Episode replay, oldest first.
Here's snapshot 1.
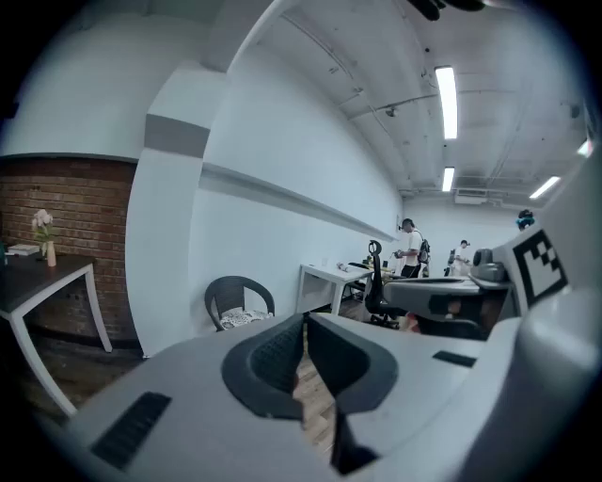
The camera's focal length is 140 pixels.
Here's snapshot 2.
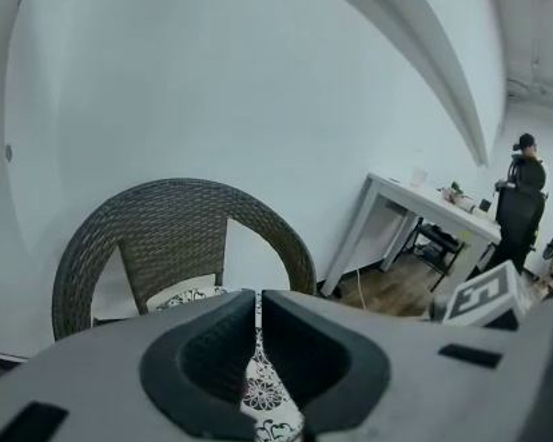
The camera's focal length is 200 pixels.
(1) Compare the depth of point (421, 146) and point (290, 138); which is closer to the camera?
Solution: Point (290, 138)
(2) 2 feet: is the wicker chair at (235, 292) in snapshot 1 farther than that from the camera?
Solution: Yes
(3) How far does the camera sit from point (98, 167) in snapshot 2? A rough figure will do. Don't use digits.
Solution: One foot
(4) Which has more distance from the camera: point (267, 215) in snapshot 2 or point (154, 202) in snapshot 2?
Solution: Point (267, 215) in snapshot 2
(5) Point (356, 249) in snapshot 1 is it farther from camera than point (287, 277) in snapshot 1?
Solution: Yes
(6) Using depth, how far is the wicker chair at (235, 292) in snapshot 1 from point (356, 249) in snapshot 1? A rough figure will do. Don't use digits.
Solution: Seven feet
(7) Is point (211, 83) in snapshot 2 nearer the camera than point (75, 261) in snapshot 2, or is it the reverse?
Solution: Point (75, 261) in snapshot 2
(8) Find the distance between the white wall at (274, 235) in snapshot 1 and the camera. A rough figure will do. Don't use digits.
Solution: Five feet
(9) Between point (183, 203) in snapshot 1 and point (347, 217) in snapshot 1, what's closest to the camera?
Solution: Point (183, 203) in snapshot 1
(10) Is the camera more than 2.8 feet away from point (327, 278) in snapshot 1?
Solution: Yes
